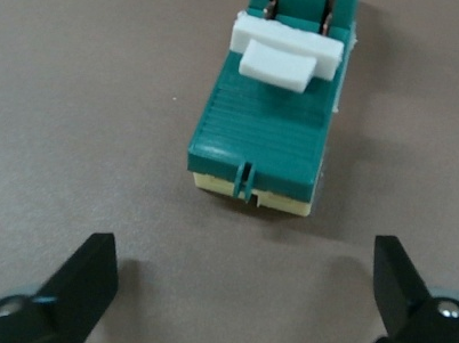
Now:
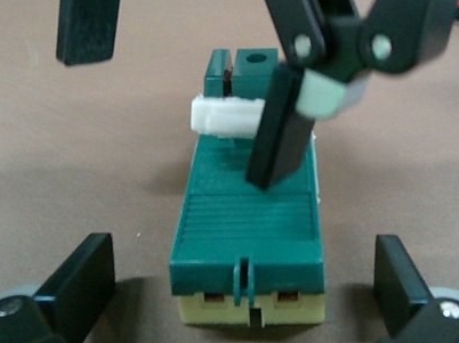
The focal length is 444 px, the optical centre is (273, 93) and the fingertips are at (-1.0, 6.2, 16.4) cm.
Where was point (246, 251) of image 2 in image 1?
[252, 155]
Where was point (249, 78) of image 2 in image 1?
out of view
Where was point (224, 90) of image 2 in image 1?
out of view
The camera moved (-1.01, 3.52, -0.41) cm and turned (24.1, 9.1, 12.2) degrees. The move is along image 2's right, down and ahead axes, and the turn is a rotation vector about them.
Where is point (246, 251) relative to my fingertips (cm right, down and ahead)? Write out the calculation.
Match in image 1: (252, 155)
Lens distortion: small
Corrected for the turn = (252, 155) rotated by (-24.1, -9.1, -12.2) degrees = (209, 386)
Disparity in y = 386 − 251 = 135 px
Pixels from centre = 386 − 93 = 293 px
Depth = (focal length × move down − pixels from centre × move ahead) ÷ disparity = (444 × 3.52 − 293 × (-0.41)) ÷ 135 = (1562.88 − (-120.13)) ÷ 135 = 1683.01 ÷ 135 = 12.5 cm
Right of the camera = (x − centre x) × depth ÷ focal length = (246 − 273) × 12.5 ÷ 444 = -0.8 cm
Down from the camera = (y − centre y) × depth ÷ focal length = (251 − 93) × 12.5 ÷ 444 = 4.4 cm
Offset = (right, down, depth) − fingertips = (-0.8, 4.4, 12.5) − (-1.0, 6.2, 16.4) = (0.2, -1.8, -3.9) cm
Would the fingertips close on that exact spot? no
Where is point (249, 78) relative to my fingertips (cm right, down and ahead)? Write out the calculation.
Match in image 1: out of view, so can't triangulate
Depth ≈ 17.4 cm
Right of the camera = (x − centre x) × depth ÷ focal length = (249 − 273) × 17.4 ÷ 444 = -0.9 cm
Down from the camera = (y − centre y) × depth ÷ focal length = (78 − 93) × 17.4 ÷ 444 = -0.6 cm
Offset = (right, down, depth) − fingertips = (-0.9, -0.6, 17.4) − (-1.0, 6.2, 16.4) = (0.1, -6.8, 1.0) cm
Would the fingertips close on that exact spot? no
